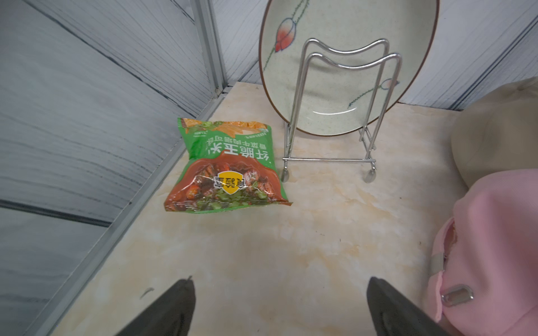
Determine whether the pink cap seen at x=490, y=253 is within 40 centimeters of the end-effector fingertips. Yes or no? Yes.
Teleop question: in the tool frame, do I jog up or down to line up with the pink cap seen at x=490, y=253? Down.
